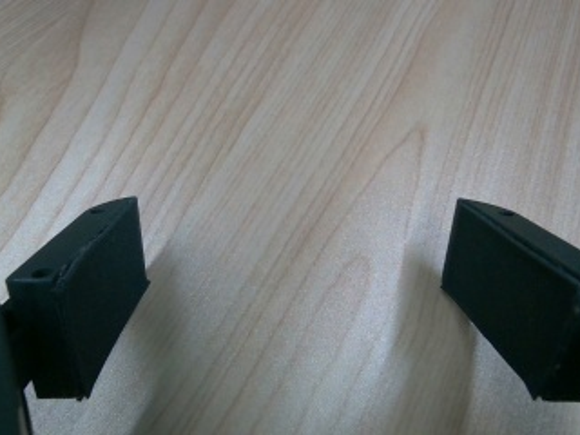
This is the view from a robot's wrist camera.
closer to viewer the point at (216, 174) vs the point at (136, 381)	point at (136, 381)
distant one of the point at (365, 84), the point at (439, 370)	point at (365, 84)
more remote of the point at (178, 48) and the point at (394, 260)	point at (178, 48)
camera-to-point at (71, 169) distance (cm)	11.4
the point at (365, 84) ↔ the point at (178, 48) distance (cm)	6.7
